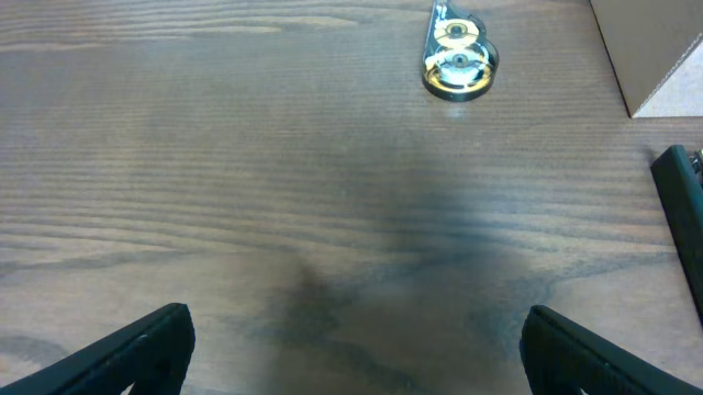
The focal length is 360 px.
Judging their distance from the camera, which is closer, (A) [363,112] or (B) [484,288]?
(B) [484,288]

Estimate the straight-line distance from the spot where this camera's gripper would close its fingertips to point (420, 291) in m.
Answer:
0.085

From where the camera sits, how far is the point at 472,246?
0.179m

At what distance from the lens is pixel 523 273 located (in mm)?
170

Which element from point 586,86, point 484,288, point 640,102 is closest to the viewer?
point 484,288

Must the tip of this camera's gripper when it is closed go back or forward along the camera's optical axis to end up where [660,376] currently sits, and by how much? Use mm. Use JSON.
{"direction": "back", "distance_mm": 35}

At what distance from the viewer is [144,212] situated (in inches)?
8.43

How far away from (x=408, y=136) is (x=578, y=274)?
114 mm

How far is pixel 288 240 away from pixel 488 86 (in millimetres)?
153

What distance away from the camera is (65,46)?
0.303 meters

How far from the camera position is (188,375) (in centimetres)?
16.8

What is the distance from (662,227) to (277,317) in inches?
7.60

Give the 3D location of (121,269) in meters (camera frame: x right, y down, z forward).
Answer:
(-0.131, 0.040, 0.199)

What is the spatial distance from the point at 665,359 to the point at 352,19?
0.273 meters

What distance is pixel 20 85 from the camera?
0.287 m

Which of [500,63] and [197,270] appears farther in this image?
[500,63]

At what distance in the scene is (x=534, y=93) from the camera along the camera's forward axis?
0.218 meters

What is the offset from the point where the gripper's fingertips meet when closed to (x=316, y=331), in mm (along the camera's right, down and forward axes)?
(-17, 30, 75)

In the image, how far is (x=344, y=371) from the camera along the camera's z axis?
0.527ft

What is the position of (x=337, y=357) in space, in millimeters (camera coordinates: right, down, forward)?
(-8, 73, 164)

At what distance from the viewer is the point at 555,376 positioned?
82 mm

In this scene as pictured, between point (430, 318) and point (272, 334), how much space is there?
0.076m

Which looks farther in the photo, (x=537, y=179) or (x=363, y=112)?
(x=363, y=112)

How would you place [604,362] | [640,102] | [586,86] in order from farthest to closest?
1. [586,86]
2. [640,102]
3. [604,362]

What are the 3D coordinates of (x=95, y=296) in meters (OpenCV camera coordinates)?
(-0.142, 0.054, 0.193)

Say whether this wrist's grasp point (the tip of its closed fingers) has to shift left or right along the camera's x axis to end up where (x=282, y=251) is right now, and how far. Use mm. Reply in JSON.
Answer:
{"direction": "left", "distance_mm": 37}
